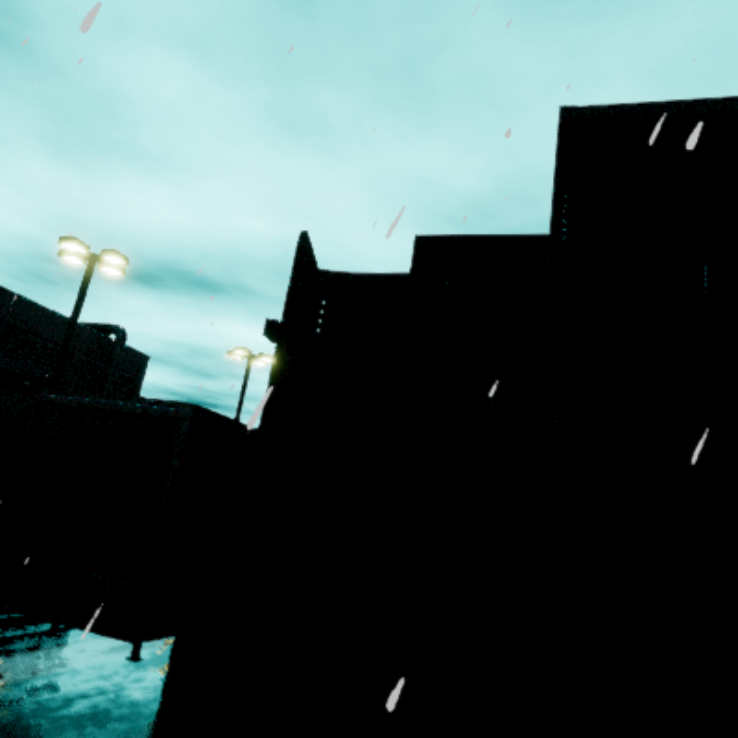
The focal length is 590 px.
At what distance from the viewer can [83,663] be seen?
33.2 ft

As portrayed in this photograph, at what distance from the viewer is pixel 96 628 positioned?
7165 mm

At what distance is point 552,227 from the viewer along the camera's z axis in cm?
670

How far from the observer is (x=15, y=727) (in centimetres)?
727

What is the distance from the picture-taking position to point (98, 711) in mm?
8175

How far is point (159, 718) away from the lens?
19.6 ft

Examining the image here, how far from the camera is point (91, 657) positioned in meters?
10.5

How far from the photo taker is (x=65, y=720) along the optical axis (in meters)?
7.70

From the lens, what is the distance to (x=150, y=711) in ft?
27.7
